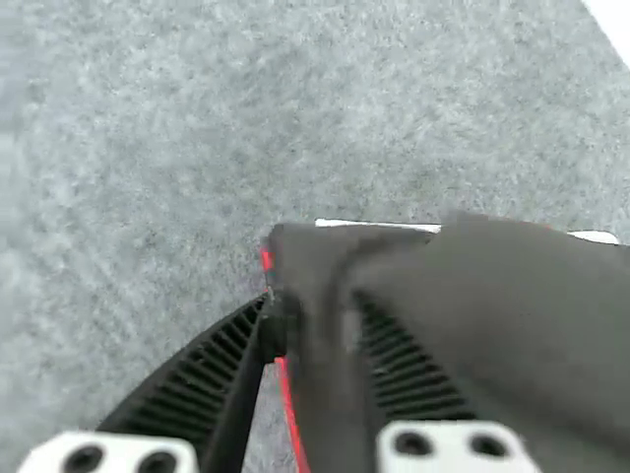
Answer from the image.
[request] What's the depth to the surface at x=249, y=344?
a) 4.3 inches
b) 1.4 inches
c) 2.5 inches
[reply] a
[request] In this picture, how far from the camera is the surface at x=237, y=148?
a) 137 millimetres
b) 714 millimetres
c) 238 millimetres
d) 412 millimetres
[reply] c
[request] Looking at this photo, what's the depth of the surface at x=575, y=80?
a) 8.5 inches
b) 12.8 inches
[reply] b
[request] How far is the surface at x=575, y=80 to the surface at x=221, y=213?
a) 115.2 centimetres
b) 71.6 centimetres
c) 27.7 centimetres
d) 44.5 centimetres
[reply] c
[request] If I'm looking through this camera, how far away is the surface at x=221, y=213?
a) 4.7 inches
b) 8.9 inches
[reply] b
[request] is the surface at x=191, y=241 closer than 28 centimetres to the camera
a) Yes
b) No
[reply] a
